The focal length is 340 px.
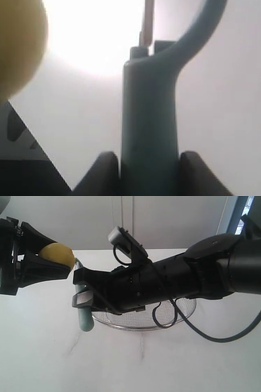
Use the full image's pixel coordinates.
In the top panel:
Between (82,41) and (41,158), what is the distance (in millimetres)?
488

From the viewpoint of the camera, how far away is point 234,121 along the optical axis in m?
0.337

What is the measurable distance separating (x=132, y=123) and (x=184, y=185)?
0.086 feet

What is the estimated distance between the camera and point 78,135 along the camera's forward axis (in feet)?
1.873

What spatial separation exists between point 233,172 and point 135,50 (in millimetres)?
240

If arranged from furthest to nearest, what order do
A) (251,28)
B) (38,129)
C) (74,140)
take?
(38,129) → (74,140) → (251,28)

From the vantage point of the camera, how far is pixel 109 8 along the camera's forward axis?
0.585 meters

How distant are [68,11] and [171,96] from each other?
64.5 cm

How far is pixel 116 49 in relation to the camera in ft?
1.768

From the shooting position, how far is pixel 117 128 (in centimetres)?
48.8

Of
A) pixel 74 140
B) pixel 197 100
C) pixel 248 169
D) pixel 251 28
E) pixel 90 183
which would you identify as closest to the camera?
pixel 90 183

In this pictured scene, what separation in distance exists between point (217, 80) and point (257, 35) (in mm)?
61

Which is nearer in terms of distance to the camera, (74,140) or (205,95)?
(205,95)

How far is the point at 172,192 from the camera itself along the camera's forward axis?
109 mm

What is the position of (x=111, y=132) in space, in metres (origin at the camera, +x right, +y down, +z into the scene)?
(-0.028, 0.049, 0.499)

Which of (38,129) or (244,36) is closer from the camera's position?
(244,36)

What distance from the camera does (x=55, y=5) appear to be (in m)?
0.782

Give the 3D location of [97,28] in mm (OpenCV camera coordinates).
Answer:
(-57, -120, 603)

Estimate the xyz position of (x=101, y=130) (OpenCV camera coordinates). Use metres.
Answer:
(-0.043, 0.049, 0.521)

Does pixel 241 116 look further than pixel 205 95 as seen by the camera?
No

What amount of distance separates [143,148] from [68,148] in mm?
494

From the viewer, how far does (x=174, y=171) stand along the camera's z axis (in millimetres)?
111

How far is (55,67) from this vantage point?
0.707 meters
